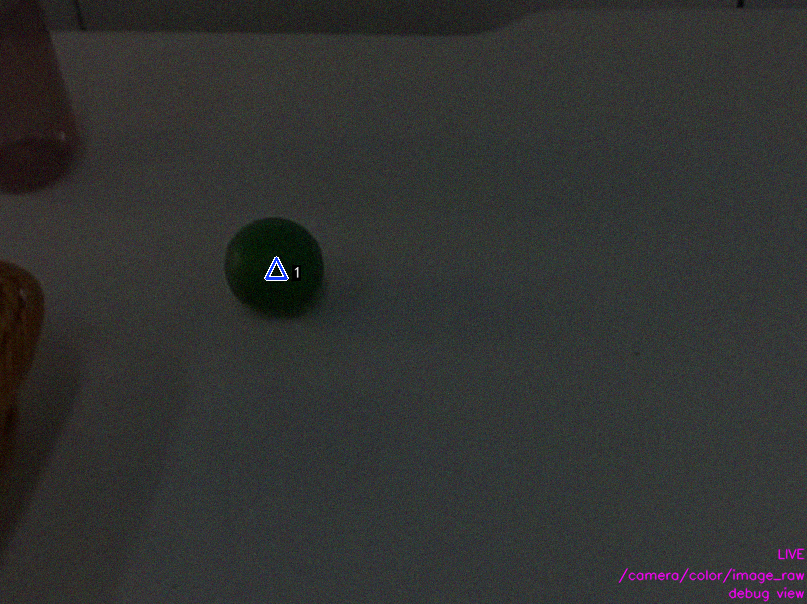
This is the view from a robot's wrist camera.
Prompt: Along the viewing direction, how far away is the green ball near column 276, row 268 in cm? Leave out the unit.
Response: 55.1

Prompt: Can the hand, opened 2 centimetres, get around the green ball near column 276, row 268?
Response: no

